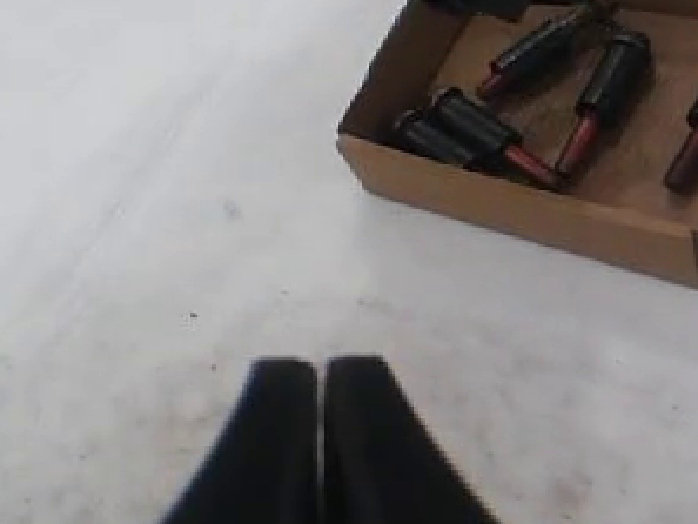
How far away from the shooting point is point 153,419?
0.479 metres

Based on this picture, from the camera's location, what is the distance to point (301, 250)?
1.646ft

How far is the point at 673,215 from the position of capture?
45.7 centimetres

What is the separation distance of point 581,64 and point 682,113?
0.171 ft

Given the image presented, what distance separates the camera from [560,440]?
425 millimetres

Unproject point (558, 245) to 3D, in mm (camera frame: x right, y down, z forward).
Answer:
(82, -7, 460)

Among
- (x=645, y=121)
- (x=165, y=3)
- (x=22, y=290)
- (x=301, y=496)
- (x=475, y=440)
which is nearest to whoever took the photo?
(x=301, y=496)

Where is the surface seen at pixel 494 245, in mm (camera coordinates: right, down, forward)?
(59, -7, 475)

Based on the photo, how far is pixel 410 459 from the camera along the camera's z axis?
0.322 ft

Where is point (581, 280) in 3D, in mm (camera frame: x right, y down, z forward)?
(90, 7, 455)

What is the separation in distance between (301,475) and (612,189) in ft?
1.288

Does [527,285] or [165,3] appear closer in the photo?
[527,285]

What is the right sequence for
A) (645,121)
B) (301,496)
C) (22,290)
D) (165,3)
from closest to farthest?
(301,496), (645,121), (22,290), (165,3)

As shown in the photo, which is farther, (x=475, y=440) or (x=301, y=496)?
(x=475, y=440)

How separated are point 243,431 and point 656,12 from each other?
456 millimetres

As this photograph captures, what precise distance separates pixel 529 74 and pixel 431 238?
88mm

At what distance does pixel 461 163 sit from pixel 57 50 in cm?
26.0

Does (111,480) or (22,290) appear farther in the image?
(22,290)

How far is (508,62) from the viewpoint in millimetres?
500

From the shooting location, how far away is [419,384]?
1.485ft

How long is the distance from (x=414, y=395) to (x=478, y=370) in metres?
0.026

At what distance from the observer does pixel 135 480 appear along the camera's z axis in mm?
466

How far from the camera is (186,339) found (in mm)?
495
